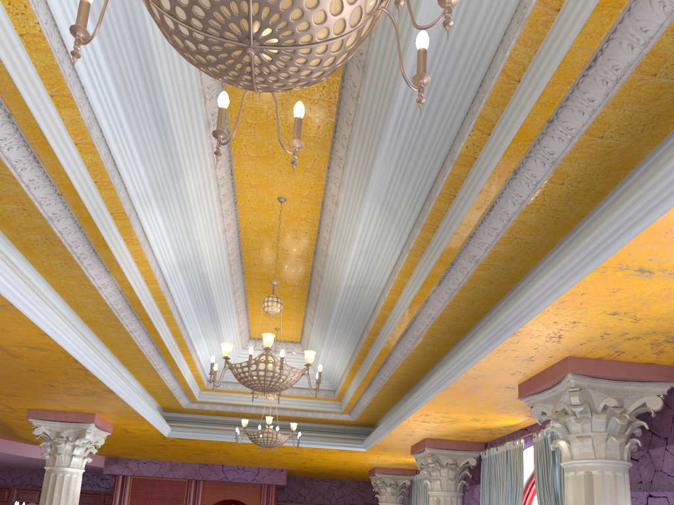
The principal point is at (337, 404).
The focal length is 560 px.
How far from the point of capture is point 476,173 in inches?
150

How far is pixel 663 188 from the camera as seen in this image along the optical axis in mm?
2732

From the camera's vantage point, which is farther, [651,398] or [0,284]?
[651,398]

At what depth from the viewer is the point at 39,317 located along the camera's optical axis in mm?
4931

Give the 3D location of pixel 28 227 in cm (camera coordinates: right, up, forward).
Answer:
(-241, 138, 441)

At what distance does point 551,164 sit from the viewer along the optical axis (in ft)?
11.0

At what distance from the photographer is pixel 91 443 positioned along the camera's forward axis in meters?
9.53

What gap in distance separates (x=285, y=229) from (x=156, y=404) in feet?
18.4

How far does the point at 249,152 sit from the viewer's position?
5157 millimetres

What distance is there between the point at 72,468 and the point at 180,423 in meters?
2.73

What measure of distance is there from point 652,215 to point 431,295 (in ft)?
8.77

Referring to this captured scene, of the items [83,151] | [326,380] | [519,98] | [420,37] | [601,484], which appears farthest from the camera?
[326,380]

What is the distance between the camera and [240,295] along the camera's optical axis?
8.13 meters

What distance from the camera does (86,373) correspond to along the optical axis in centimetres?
659

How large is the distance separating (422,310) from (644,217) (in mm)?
2980

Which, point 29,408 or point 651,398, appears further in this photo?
point 29,408

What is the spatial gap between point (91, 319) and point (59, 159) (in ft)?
9.52

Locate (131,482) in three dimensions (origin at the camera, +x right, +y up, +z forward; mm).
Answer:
(-5740, -2216, 15781)

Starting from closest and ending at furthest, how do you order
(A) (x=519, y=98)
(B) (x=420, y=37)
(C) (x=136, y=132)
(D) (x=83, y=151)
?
(B) (x=420, y=37), (A) (x=519, y=98), (D) (x=83, y=151), (C) (x=136, y=132)

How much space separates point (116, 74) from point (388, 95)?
1783 mm

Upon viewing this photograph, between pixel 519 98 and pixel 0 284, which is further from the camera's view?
pixel 0 284

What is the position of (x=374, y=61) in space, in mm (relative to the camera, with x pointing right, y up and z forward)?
(251, 2278, 3746)

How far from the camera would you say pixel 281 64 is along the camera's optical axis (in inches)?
62.9
